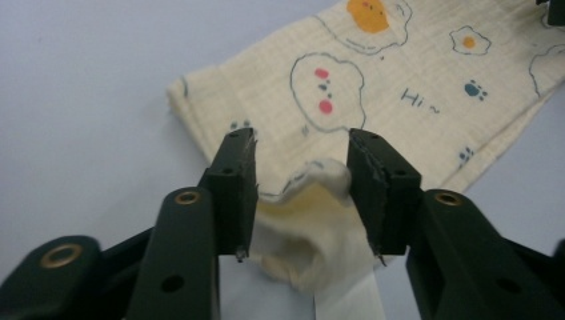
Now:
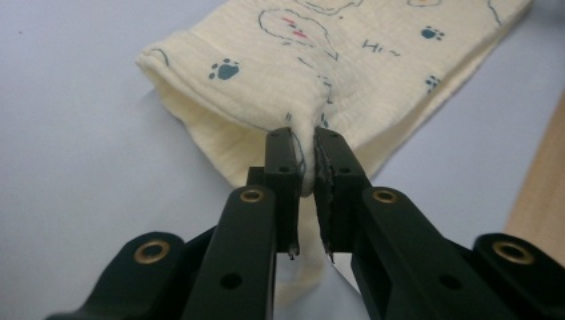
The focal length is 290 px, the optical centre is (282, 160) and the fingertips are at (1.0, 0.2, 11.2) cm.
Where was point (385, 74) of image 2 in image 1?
[420, 137]
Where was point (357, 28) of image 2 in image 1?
[398, 73]
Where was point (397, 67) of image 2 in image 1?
[434, 129]
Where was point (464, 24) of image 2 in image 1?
[507, 87]
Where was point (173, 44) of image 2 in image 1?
[199, 78]
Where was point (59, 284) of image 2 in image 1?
out of view
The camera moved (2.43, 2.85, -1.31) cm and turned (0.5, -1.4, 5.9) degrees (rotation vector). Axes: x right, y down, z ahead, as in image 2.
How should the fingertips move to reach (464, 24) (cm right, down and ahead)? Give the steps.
In image 1: (507, 87)
Lens distortion: small
Without the rotation = (507, 87) rotated by (-0.5, 1.4, -5.9) degrees = (509, 65)
Shift in x = 509 − 464 = 45 px
Pixels from centre = 509 − 282 = 227 px
Depth = (focal length × move right − pixels from centre × move ahead) / shift = (290 × 2.43 − 227 × (-1.31)) / 45 = (704.7 − (-297.37)) / 45 = 1002.07 / 45 = 22.3 cm
Right of the camera ≈ 14.2 cm
Down from the camera ≈ -10.5 cm
Offset = (right, down, depth) − fingertips = (14.2, -10.5, 22.3) − (1.0, 0.2, 11.2) = (13.2, -10.7, 11.1) cm
Is that point where the fingertips would close? no
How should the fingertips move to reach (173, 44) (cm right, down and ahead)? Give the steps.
In image 1: (199, 78)
Lens distortion: small
Without the rotation = (199, 78) rotated by (-0.5, 1.4, -5.9) degrees = (199, 90)
Shift in y = 90 − 44 = 46 px
Pixels from centre = 90 − 160 = -70 px
Depth = (focal length × move down − pixels from centre × move ahead) / shift = (290 × 2.85 − (-70) × (-1.31)) / 46 = (826.5 − 91.7) / 46 = 734.8 / 46 = 16.0 cm
Right of the camera = (x − centre x) × depth / focal length = (173 − 282) × 16.0 / 290 = -6.0 cm
Down from the camera = (y − centre y) × depth / focal length = (44 − 160) × 16.0 / 290 = -6.4 cm
Offset = (right, down, depth) − fingertips = (-6.0, -6.4, 16.0) − (1.0, 0.2, 11.2) = (-7.0, -6.6, 4.8) cm
Is that point where the fingertips would close? no
